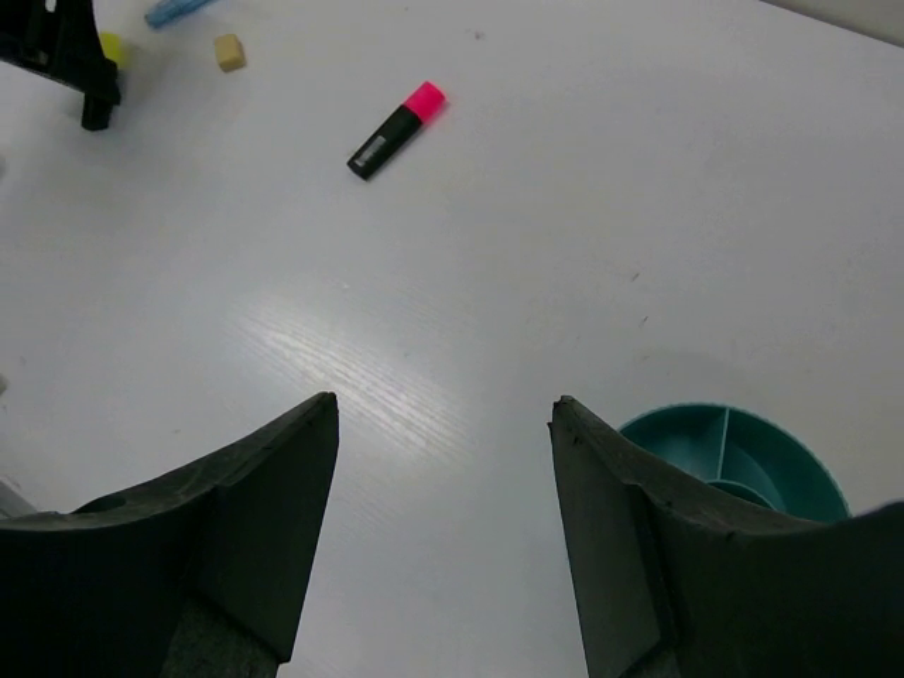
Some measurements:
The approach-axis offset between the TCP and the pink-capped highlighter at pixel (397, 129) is 366 millimeters.
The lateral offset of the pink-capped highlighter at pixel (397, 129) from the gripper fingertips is 55 millimeters to the left.
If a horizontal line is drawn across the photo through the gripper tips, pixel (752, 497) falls below it.
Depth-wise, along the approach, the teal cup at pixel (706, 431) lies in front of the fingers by 88 millimeters.
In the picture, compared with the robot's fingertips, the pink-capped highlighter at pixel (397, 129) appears higher.
